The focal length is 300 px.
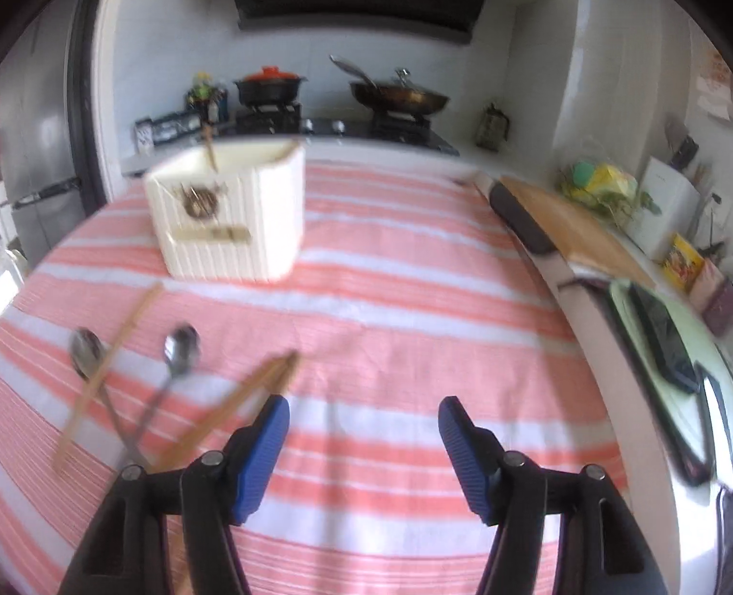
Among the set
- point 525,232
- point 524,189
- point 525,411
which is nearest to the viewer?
point 525,411

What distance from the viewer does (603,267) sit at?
302 millimetres

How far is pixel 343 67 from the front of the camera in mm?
543

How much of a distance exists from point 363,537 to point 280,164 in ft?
0.959

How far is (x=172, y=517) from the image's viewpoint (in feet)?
0.392

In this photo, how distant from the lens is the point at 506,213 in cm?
48.3

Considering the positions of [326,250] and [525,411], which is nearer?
[525,411]

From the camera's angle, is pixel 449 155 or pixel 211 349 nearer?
pixel 211 349

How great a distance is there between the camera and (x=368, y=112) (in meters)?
1.057

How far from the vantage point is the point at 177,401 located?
0.187 m

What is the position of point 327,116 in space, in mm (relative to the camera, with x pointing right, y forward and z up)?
(-158, 1070, 764)

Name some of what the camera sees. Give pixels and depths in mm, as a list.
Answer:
- board [574,224]: 393 mm

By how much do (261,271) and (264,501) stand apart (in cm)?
22.1

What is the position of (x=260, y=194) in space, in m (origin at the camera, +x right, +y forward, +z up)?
(-0.093, 0.242, 0.093)

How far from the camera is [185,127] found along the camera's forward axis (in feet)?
2.566

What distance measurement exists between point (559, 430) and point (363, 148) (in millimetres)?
663

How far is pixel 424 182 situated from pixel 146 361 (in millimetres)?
626

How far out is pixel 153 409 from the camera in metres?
0.176
